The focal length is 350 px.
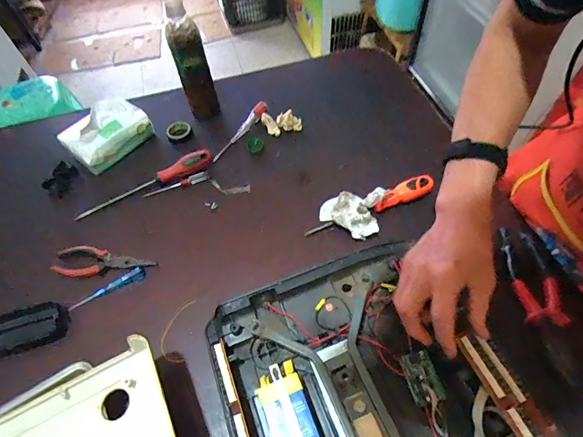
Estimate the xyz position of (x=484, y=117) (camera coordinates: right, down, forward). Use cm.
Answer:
(21.8, -11.5, 39.8)

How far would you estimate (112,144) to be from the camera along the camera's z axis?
0.647 meters

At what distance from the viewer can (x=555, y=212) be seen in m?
0.452

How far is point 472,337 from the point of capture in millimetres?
390

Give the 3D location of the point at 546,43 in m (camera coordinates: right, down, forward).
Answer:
(0.269, -0.185, 0.371)

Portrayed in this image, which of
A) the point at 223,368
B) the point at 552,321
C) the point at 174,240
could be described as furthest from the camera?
the point at 174,240

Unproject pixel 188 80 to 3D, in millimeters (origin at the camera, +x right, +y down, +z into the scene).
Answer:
(-191, -255, 642)

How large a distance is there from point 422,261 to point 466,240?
50mm

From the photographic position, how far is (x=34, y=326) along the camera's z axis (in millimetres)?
498

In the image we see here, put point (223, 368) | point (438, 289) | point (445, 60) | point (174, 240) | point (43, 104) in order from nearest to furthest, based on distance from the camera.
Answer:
point (438, 289), point (223, 368), point (174, 240), point (445, 60), point (43, 104)

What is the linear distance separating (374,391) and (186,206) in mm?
417

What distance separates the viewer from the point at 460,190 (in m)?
0.395

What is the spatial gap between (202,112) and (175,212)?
0.245 metres

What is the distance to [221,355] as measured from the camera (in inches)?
16.02

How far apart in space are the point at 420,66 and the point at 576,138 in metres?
1.084

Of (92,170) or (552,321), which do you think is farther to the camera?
(92,170)

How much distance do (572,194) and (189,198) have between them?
0.556m

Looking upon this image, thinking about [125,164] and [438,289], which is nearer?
[438,289]

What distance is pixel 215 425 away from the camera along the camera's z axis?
1.376 ft

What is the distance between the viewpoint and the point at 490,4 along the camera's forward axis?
1.283 m

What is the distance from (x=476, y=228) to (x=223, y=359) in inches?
12.54

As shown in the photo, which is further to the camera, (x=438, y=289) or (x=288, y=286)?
(x=288, y=286)

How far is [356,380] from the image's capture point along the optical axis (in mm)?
385
